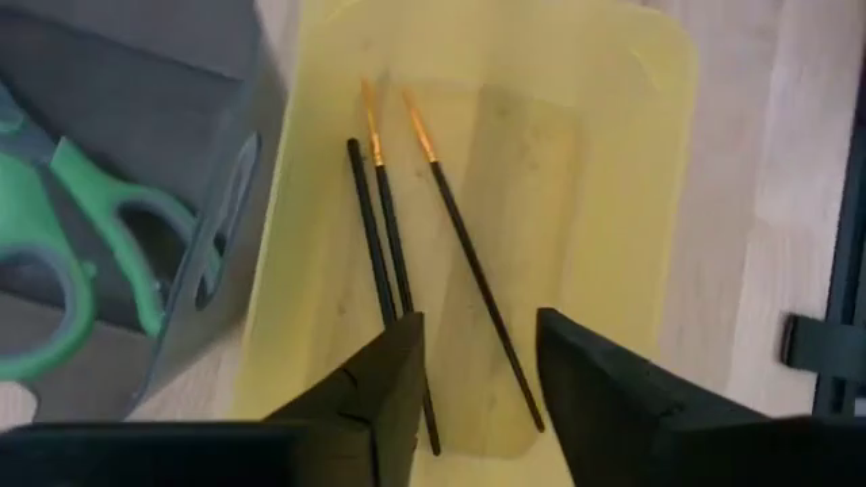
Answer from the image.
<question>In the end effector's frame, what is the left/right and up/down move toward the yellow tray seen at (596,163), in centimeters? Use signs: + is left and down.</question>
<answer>-6.5, -2.2</answer>
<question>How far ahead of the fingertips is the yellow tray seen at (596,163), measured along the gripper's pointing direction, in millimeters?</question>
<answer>114</answer>
